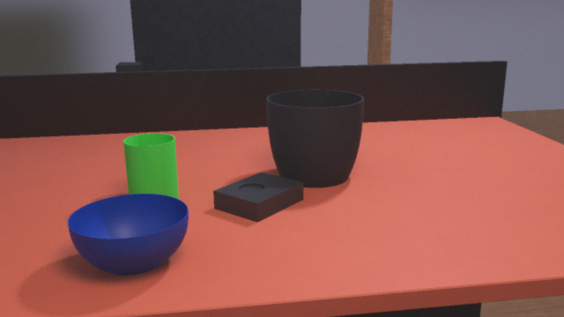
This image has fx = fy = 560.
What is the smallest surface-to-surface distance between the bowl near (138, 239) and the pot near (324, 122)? Roughly 29.8 cm.
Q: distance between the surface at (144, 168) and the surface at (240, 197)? Roughly 17.9 cm.
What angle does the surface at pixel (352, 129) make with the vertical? Roughly 3 degrees.
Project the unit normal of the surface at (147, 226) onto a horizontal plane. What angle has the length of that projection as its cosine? Roughly 36 degrees.
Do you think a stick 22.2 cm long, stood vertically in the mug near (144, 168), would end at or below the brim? No.
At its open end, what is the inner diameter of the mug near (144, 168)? Roughly 8.9 cm.
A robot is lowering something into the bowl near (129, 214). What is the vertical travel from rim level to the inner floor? Roughly 6.8 cm.
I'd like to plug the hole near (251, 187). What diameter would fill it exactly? Roughly 4.8 cm.
